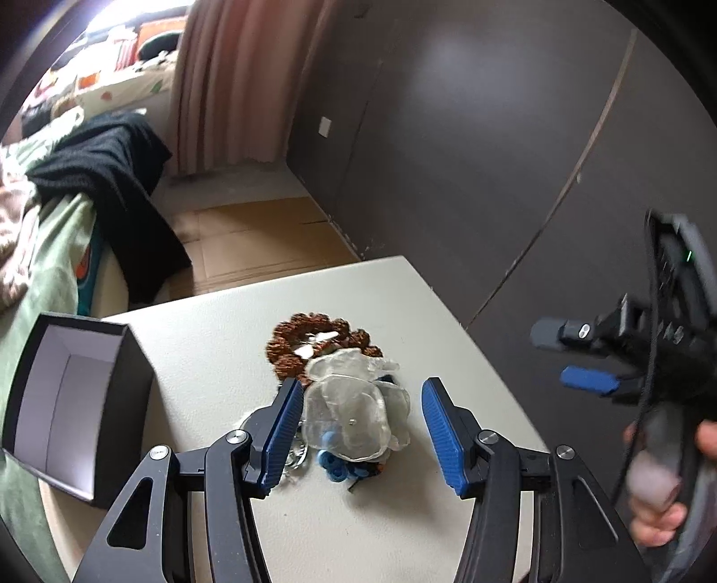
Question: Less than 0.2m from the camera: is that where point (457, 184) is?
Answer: no

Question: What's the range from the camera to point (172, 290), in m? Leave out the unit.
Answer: 0.718

